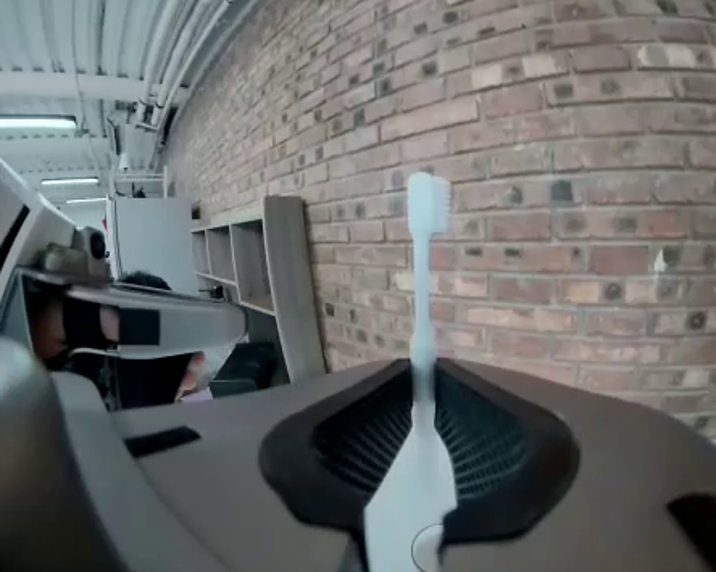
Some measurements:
What is the depth value of the surface at column 573, row 361? (Unit: millimeters) Roughly is fine.
roughly 344 mm
What is the depth value of the surface at column 420, row 400? (Unit: millimeters) Roughly is fine.
roughly 114 mm
What is the depth value of the surface at column 436, row 227? (Unit: millimeters) Roughly is fine.
roughly 99 mm
What is the depth value of the surface at column 445, row 26? (Unit: millimeters) Roughly is fine.
roughly 318 mm
